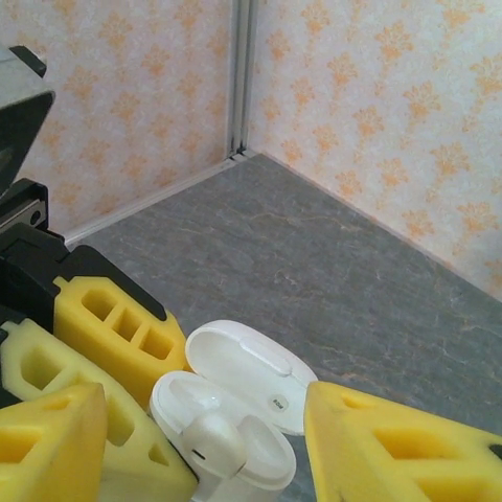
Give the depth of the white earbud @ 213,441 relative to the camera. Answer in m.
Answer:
0.101 m
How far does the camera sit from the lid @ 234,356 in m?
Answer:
0.127 m
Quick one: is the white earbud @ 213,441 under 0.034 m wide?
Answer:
yes
